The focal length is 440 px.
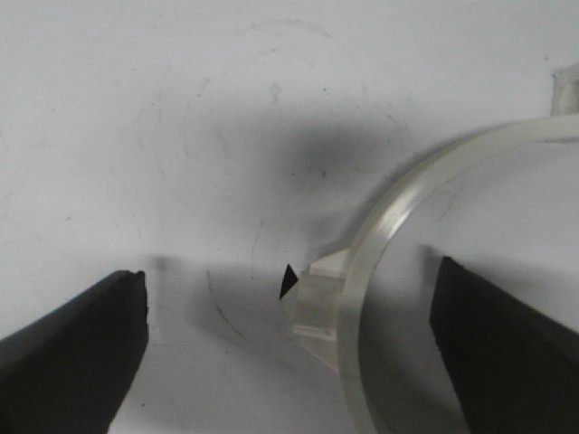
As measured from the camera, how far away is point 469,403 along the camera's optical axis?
0.100 m

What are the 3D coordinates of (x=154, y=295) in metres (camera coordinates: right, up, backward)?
(-0.043, -0.031, -0.140)

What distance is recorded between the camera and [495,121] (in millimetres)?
132

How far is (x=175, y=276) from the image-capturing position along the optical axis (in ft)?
0.458

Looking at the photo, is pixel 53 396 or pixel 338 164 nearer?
pixel 53 396

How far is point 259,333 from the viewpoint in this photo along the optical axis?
13.8 cm

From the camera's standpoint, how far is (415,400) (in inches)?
5.33

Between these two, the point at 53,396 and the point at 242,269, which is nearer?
the point at 53,396

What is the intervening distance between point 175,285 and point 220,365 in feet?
0.094

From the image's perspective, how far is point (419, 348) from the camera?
135 millimetres

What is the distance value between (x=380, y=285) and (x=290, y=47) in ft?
0.254

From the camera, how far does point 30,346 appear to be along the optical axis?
0.247 ft

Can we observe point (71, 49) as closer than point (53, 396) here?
No

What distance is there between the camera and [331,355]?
13.2cm

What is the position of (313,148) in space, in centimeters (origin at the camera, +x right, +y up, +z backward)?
(0.7, 1.5, -13.5)

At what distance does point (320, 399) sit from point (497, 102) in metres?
0.104

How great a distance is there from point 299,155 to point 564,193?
0.078m

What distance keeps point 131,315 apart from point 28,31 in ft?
0.320

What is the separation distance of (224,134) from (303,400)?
8.6 centimetres

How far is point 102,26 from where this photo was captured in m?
0.139

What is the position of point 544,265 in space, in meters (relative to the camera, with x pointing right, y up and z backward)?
(0.075, -0.020, -0.132)
